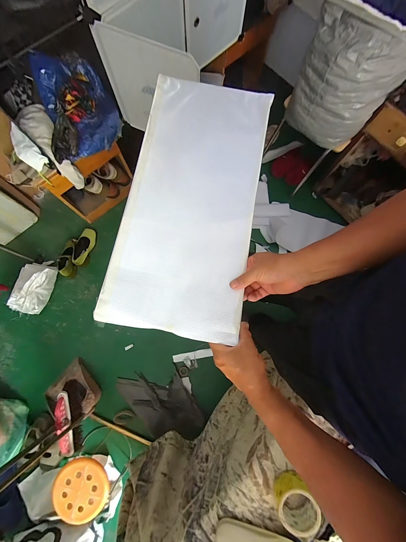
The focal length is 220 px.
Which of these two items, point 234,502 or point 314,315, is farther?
point 234,502

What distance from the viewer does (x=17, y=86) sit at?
818mm

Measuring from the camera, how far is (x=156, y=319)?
0.417 m

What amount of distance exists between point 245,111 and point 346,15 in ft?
1.953

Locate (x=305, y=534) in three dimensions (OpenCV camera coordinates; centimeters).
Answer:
(22.7, 58.6, 48.4)

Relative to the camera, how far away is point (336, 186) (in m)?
1.372

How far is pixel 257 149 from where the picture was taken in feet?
1.769

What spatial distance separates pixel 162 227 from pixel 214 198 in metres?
0.144

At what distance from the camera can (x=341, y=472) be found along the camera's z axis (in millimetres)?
269

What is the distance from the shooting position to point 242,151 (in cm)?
54.6

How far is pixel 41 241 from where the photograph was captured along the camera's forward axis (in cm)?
150.2

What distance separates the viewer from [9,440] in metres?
1.077

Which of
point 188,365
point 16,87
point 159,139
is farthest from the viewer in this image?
point 188,365

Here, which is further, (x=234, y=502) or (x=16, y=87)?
(x=16, y=87)

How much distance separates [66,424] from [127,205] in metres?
1.097

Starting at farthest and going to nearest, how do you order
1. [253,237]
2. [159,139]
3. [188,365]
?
[253,237]
[188,365]
[159,139]

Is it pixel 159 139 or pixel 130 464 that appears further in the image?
pixel 130 464

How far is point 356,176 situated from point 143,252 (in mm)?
1459

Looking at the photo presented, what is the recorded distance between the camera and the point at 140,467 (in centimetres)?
89.9

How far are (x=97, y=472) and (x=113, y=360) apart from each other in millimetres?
480

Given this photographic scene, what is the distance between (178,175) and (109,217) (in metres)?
1.096

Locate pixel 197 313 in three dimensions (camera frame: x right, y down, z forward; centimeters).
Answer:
(-1.1, 8.2, 42.2)

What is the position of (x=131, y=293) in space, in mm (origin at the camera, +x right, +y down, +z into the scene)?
(-138, 44, 423)
